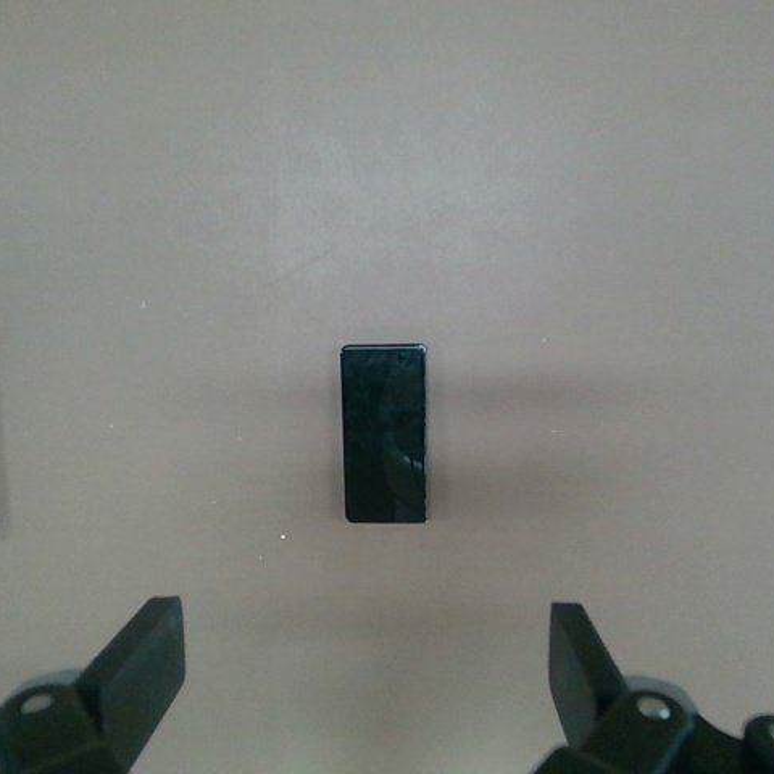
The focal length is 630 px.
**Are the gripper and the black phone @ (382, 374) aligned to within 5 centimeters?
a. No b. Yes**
b.

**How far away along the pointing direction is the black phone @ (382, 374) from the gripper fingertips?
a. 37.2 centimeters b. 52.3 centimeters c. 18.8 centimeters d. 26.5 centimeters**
a.

